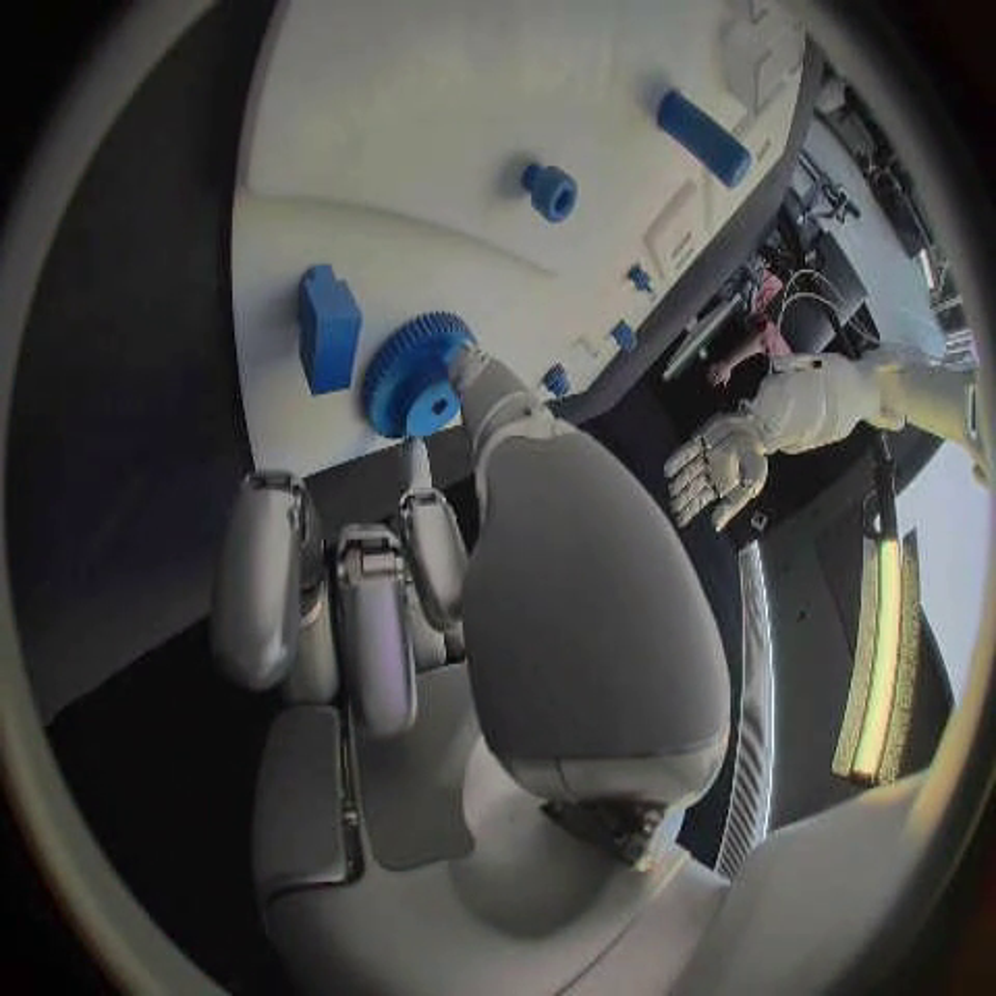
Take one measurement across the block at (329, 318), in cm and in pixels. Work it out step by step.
True size ≈ 3.1 cm
Opposite edges: (329, 266), (329, 393)
Size in pixels = 393 − 266 = 127 px
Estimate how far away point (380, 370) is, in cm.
10.8
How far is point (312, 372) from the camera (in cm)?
6.5
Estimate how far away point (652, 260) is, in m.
0.186
